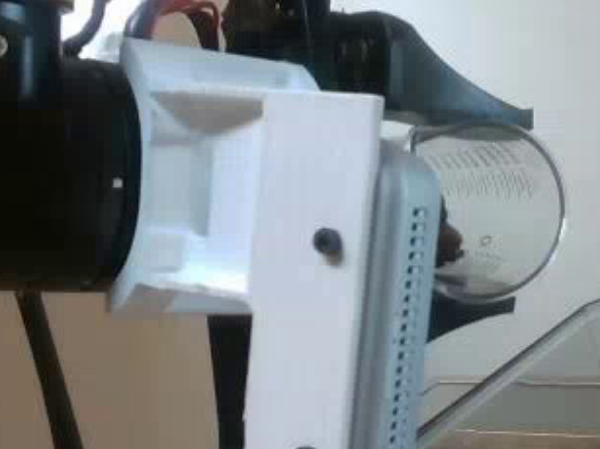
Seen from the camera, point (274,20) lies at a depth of 32 cm.
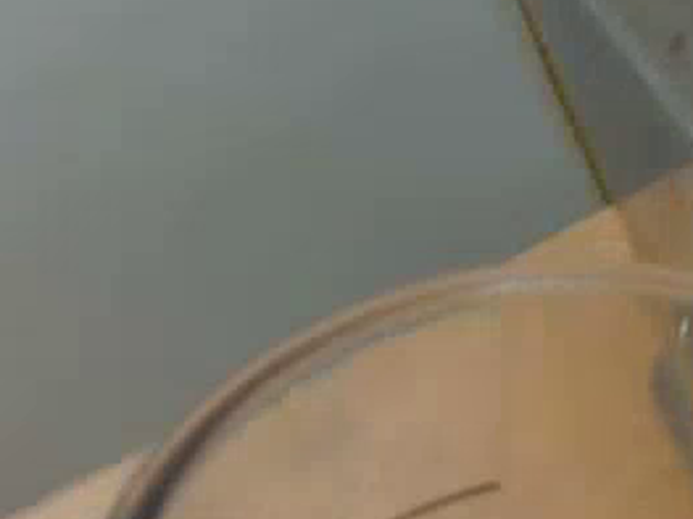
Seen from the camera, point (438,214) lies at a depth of 130 cm.
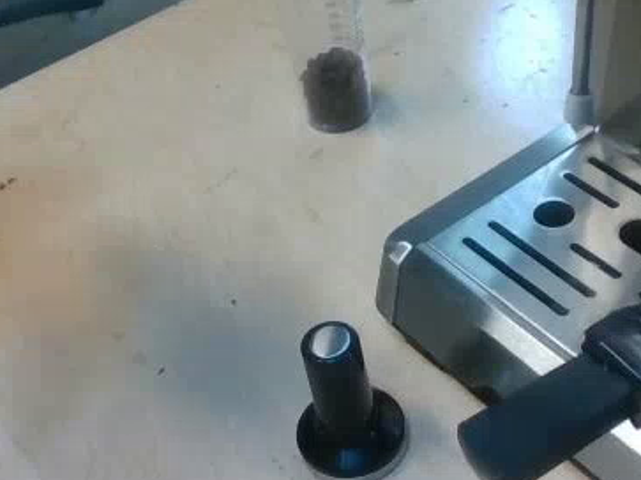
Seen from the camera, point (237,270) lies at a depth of 59 cm.
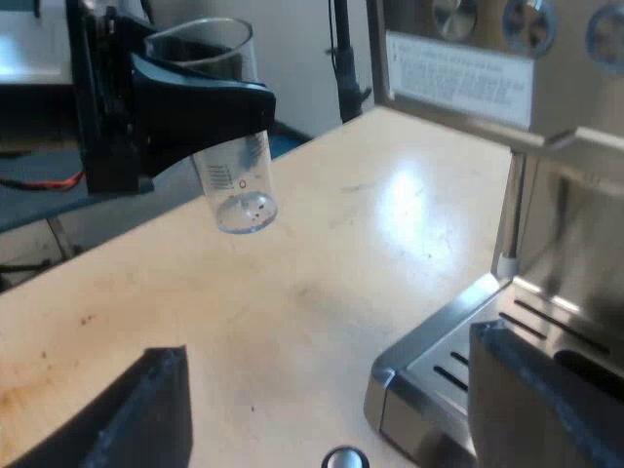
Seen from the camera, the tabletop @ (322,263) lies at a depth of 55 cm.
